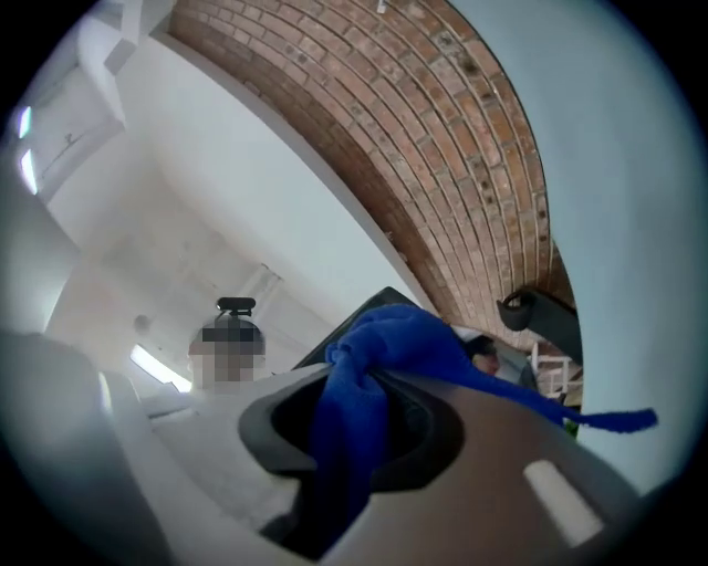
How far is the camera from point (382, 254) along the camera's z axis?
75.9 centimetres

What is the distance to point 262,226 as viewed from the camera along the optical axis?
3.233 ft

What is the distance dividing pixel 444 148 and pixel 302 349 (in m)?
2.221

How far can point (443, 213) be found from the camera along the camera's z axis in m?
0.603

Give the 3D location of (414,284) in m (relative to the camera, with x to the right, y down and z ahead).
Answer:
(0.333, 0.010, 0.913)

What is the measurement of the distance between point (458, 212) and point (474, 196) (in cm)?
9.0

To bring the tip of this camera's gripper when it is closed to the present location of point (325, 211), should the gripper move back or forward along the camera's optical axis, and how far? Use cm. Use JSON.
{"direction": "forward", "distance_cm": 57.6}

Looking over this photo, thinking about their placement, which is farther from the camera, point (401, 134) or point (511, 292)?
point (511, 292)

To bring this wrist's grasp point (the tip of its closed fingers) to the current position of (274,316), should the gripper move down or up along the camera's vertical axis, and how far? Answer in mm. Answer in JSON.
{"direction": "down", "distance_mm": 331}

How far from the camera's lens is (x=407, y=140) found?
44.6 centimetres

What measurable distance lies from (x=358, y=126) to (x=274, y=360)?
216.9 cm

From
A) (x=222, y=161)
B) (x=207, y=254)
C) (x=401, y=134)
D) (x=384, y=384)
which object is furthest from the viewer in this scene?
(x=207, y=254)

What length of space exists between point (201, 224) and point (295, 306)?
1.455 m

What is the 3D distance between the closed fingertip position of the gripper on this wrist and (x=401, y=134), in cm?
65.6

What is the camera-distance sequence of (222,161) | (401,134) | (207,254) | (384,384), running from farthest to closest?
(207,254), (222,161), (401,134), (384,384)

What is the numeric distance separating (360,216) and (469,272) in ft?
2.008

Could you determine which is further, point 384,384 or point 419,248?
point 419,248

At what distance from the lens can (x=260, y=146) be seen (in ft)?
1.669

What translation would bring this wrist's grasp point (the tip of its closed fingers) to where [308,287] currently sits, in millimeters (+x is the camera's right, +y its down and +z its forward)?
(-423, -6, 1405)

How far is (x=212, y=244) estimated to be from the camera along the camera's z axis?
4.980 feet

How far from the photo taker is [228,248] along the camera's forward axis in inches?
63.64

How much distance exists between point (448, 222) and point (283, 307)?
181.9cm

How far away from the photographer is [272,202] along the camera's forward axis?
762mm

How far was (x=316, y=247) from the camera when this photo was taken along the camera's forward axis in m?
0.923

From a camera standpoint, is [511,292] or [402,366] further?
[511,292]

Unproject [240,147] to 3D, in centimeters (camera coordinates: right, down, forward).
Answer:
(-50.2, -59.5, 53.2)

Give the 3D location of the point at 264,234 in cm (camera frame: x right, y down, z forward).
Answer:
(-62.7, -33.5, 106.8)
